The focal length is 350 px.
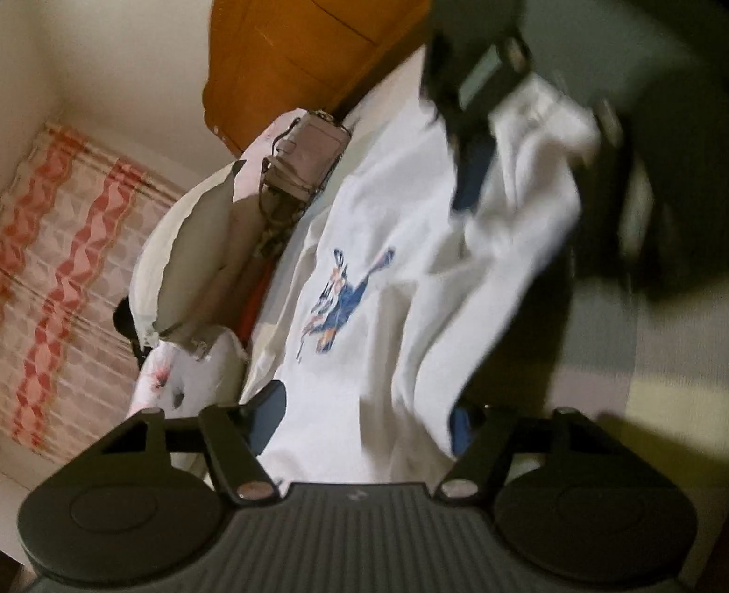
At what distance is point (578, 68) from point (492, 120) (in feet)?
0.156

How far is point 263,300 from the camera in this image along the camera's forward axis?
0.734 meters

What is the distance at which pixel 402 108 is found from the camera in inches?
20.35

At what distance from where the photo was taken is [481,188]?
143mm

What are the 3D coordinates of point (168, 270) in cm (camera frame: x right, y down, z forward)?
(-38.6, -5.3, 61.0)

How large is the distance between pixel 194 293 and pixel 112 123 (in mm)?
2494

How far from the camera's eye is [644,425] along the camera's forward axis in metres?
0.084

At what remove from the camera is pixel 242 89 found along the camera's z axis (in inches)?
47.26

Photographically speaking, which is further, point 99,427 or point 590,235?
point 99,427

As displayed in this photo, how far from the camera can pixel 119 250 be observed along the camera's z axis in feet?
6.710

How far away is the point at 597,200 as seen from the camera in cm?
8.4

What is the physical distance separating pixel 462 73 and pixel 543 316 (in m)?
0.110

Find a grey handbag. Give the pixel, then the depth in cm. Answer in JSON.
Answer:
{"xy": [309, 154], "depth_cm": 76.7}

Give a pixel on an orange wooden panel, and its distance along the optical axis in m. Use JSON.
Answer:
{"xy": [304, 51], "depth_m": 0.875}

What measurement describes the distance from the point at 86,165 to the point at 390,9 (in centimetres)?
256.0

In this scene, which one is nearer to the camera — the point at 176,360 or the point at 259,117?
the point at 176,360

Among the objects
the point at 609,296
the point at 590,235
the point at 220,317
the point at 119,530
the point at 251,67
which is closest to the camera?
the point at 119,530

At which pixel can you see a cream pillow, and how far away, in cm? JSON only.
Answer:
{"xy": [193, 253], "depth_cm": 66.8}

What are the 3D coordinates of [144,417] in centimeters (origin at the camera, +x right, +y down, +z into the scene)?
(-6.2, 3.4, 7.9)

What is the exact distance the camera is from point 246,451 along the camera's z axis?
0.074 metres
